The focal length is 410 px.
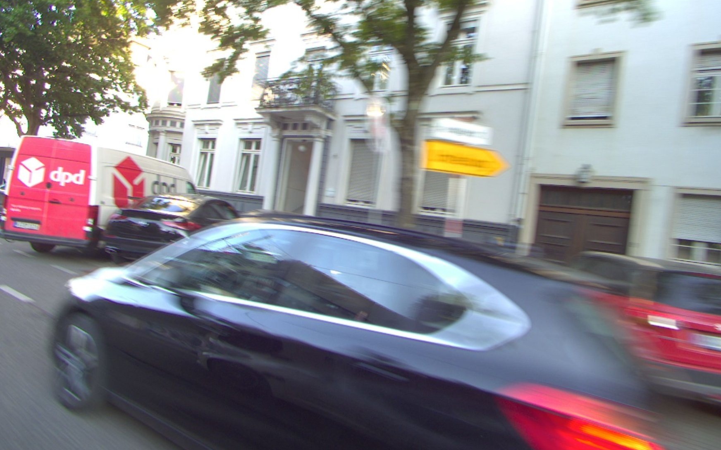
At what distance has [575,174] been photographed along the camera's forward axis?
10074mm

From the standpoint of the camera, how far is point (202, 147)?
18.8 meters

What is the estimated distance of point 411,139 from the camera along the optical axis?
21.7ft

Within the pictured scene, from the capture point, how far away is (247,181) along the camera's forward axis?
1767 centimetres

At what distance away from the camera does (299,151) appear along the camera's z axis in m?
16.4

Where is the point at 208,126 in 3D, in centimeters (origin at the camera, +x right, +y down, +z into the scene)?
(-668, -415, 1813)

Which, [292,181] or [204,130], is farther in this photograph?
[204,130]

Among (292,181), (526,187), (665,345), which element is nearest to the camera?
(665,345)

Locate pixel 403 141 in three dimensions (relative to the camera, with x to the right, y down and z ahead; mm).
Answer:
(702, -1313, 6662)

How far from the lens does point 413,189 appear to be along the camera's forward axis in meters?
6.75

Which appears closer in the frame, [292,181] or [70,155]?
[70,155]

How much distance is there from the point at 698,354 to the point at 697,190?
661cm

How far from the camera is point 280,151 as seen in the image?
1547cm

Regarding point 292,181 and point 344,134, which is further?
point 292,181

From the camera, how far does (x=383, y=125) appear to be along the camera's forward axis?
5105mm

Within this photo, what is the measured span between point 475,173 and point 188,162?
1689cm

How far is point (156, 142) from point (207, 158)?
14.8ft

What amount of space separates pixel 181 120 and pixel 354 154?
10.8 m

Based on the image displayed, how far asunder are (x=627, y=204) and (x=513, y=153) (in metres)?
2.97

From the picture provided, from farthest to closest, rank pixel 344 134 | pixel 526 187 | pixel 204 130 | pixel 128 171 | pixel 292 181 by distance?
pixel 204 130, pixel 292 181, pixel 344 134, pixel 526 187, pixel 128 171

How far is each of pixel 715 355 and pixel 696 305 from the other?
461 millimetres

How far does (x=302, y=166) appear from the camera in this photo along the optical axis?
16611 mm

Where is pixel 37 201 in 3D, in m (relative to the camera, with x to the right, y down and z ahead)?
(-6.69, -0.46, 8.64)
